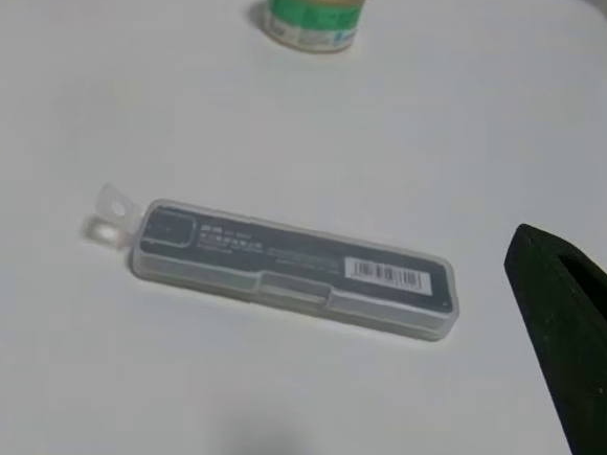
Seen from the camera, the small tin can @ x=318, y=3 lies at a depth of 43.9 centimetres.
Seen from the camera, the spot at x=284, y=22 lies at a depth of 45.3 centimetres.
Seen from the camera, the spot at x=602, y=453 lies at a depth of 10.1 centimetres.
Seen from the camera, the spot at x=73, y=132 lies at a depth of 33.4 centimetres.
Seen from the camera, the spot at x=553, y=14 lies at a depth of 61.5 centimetres.
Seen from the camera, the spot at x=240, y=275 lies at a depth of 26.6 centimetres.
